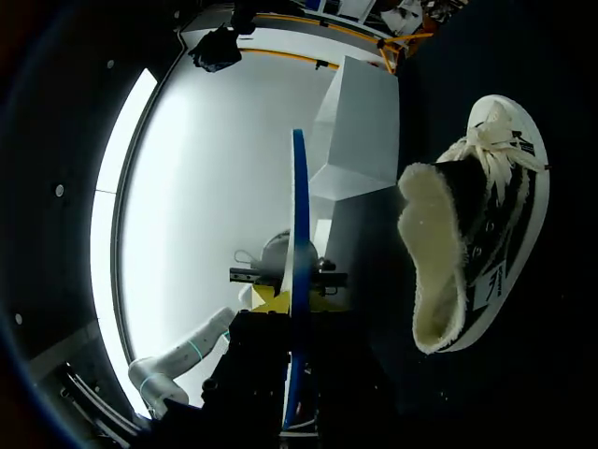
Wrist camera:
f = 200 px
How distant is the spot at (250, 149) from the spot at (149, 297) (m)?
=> approx. 1.76 m
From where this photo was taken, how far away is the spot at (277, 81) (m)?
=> approx. 1.50 m
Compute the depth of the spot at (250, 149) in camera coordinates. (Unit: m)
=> approx. 1.52 m
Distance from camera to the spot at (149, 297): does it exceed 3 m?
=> no
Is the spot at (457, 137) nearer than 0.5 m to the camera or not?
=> yes
